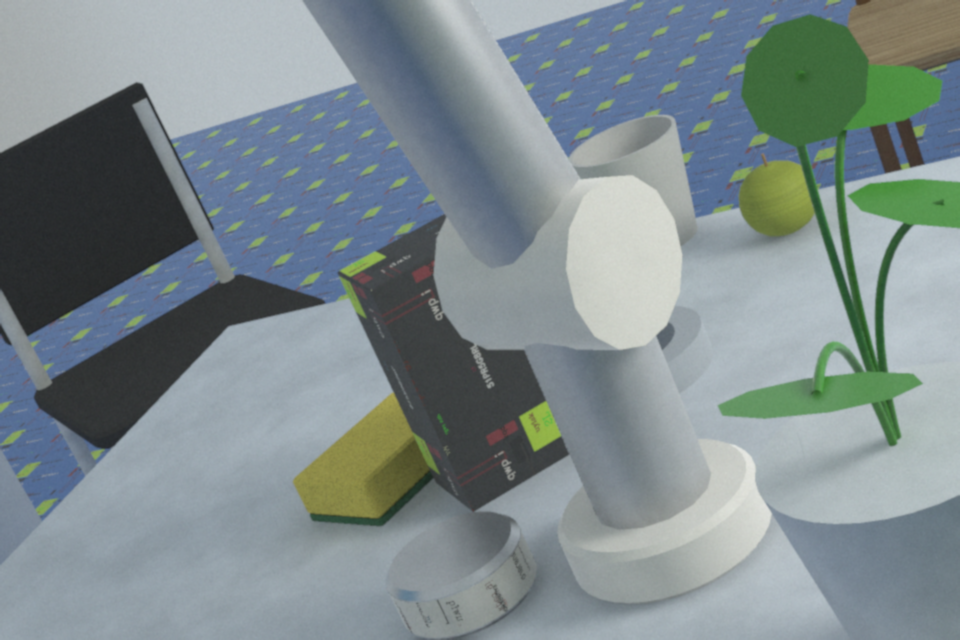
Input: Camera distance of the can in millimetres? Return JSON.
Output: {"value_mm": 961}
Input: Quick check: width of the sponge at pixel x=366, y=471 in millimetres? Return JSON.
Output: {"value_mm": 92}
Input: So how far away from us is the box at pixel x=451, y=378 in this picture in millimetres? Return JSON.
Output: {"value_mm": 1077}
